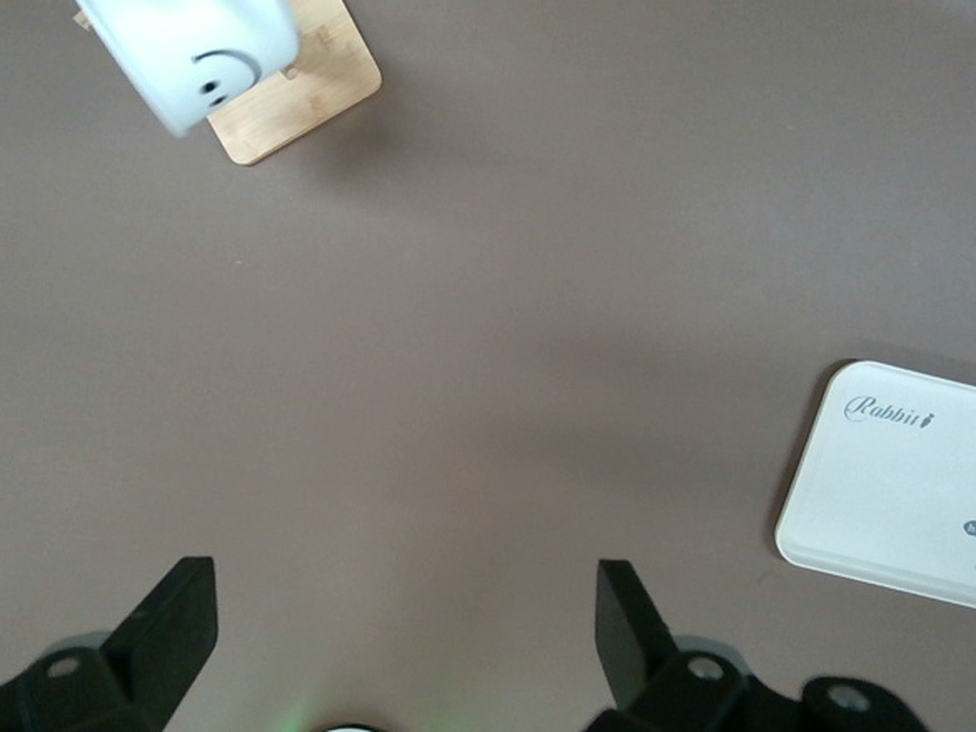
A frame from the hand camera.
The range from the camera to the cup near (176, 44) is 0.317 meters.
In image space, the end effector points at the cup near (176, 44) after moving up.
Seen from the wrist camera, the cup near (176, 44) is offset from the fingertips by 0.124 meters to the left.
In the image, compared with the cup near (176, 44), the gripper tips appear lower.
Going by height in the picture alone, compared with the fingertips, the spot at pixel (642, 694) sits lower.
